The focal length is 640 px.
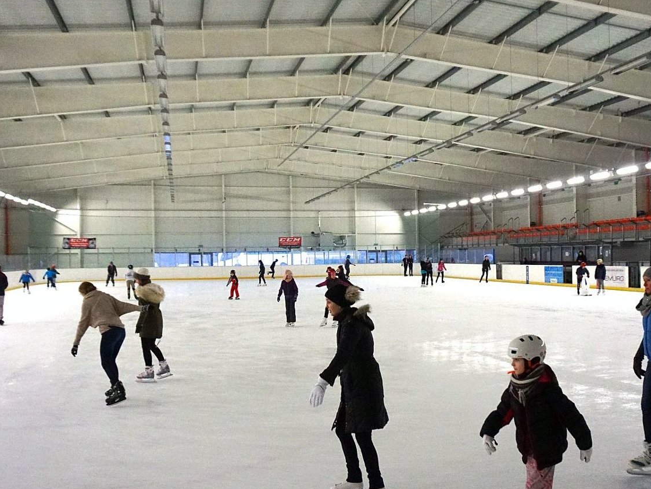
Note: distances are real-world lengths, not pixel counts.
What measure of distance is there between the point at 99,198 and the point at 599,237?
108 ft

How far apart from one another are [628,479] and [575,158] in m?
28.9

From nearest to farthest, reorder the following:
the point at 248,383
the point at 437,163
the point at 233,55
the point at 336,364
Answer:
the point at 336,364 → the point at 248,383 → the point at 233,55 → the point at 437,163

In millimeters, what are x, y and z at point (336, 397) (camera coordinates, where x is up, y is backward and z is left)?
(-1666, -6880, -123)

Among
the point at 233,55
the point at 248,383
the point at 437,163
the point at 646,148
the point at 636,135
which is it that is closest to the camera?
the point at 248,383

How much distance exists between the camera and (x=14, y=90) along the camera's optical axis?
2140cm

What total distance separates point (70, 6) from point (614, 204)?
30.6m

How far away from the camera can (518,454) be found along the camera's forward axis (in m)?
4.80

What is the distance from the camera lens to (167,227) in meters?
46.3

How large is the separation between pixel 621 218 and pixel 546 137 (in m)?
8.45

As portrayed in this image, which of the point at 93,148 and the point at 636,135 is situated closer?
the point at 636,135

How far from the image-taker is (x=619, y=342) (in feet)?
35.3

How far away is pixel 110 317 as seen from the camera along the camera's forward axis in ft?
23.4

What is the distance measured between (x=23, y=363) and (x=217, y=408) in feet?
16.2

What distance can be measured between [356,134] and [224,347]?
2560 cm

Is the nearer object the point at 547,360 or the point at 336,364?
the point at 336,364

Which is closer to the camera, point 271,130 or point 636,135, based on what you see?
point 636,135

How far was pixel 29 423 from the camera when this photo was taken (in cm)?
627

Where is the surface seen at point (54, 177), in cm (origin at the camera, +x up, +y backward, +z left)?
(372, -3727, 1515)

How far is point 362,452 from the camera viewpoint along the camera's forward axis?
3835 mm

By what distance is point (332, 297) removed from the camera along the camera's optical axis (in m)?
3.87

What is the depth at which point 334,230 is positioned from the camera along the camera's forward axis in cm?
4898

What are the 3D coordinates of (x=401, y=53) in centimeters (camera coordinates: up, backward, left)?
(533, -1791, -215)
